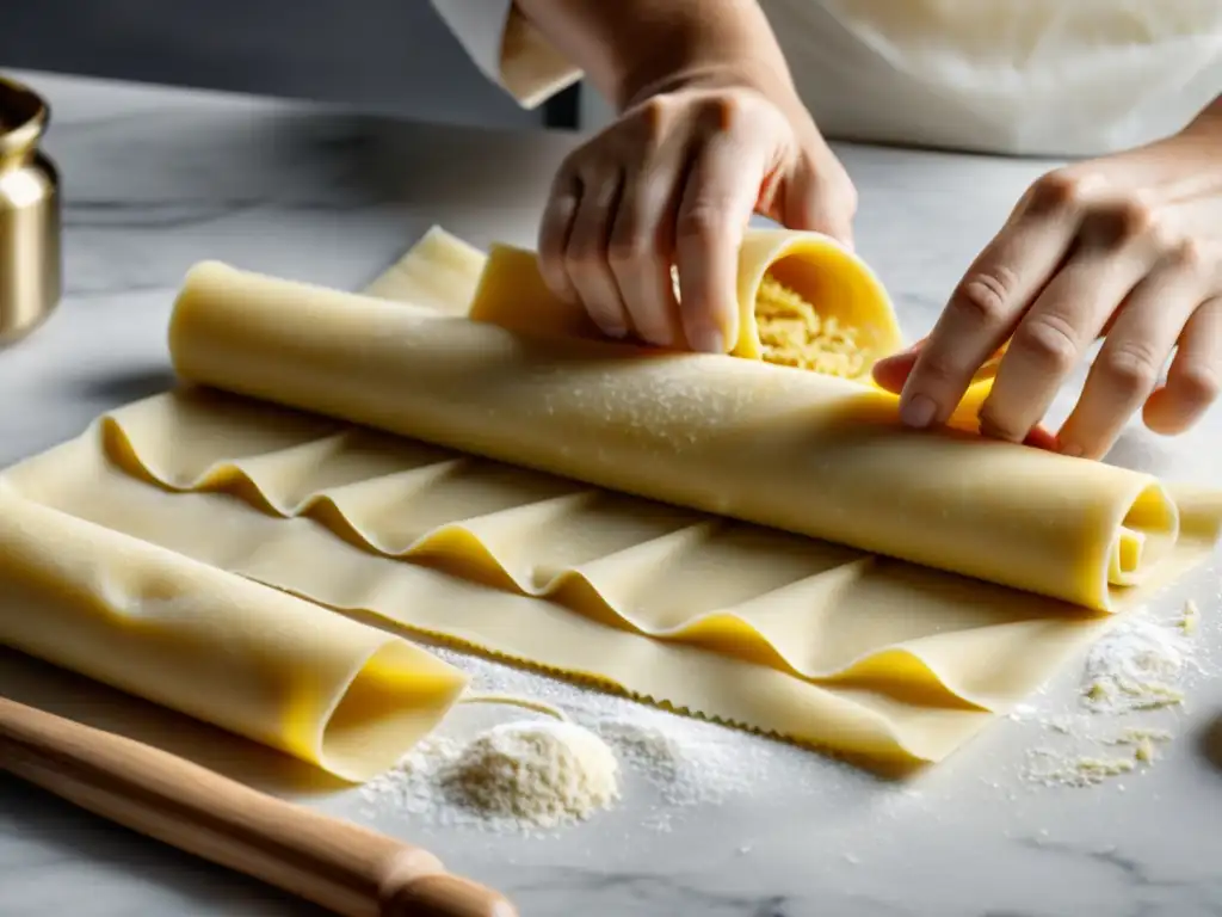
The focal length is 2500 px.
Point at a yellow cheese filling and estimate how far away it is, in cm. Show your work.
Location: (804, 334)
Opposite edges: (755, 300), (863, 371)
Span in pixels = sqrt((863 - 755)**2 + (371 - 300)**2) = 129 px
Physical span ~ 4.9 cm
Depth = focal length * physical span / span in pixels = 2500 * 4.9 / 129 = 95.0 cm
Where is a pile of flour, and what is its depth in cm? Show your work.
Location: (567, 759)
Opposite edges: (362, 788), (809, 752)
Span in pixels = sqrt((809 - 362)**2 + (788 - 752)**2) = 448 px
Physical span ~ 13.3 cm
Depth = focal length * physical span / span in pixels = 2500 * 13.3 / 448 = 74.2 cm
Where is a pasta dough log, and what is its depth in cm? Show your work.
Location: (683, 434)
Opposite edges: (177, 315), (1174, 551)
Span in pixels = sqrt((1174 - 177)**2 + (551 - 315)**2) = 1025 px
Physical span ~ 35.7 cm
Depth = focal length * physical span / span in pixels = 2500 * 35.7 / 1025 = 87.1 cm
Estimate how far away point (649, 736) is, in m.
0.75
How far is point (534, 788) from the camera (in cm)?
72.5
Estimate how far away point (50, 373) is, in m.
0.96
